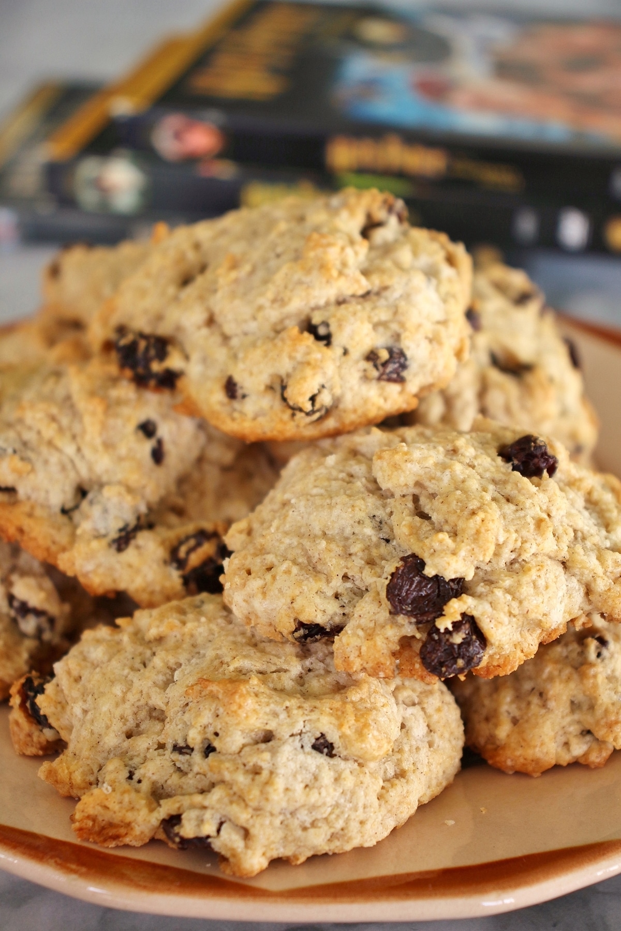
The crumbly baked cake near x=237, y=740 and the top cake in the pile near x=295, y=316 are 8.1 centimeters apart.
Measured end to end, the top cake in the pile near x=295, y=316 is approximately 7.1 centimeters.
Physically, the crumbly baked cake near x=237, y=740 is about 7.0 centimeters in length.
